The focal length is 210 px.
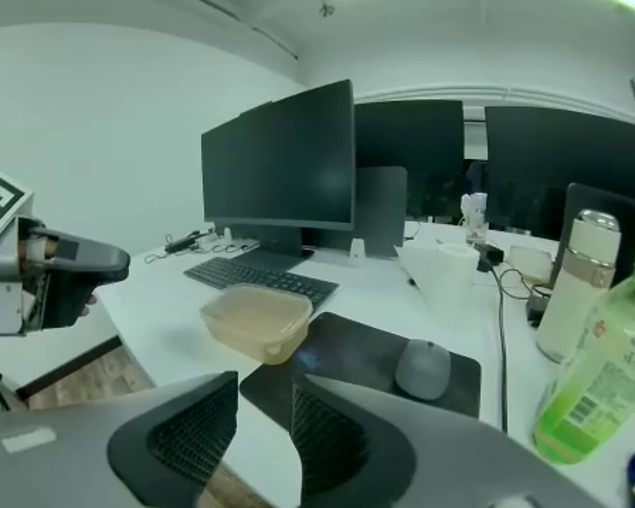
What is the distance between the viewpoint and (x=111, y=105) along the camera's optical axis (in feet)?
3.04

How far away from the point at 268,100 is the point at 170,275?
2.56 m

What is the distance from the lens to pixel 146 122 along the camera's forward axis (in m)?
1.19

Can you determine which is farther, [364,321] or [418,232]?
[418,232]

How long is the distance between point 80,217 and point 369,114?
5.633 feet

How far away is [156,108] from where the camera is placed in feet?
4.03

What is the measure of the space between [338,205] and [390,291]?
0.21 metres

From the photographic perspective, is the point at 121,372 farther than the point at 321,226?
Yes

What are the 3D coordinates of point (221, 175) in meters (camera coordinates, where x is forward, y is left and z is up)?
(0.615, 0.291, 0.255)

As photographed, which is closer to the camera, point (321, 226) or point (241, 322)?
point (241, 322)

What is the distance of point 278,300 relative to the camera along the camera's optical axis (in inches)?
13.32

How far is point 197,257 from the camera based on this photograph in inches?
26.86

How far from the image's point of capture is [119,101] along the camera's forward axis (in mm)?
973

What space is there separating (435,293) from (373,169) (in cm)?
33.6

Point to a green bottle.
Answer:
(597, 359)

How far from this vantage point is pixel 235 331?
24.9 cm

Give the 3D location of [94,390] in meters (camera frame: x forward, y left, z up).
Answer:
(0.726, 1.362, -0.856)

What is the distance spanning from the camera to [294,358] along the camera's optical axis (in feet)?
0.88
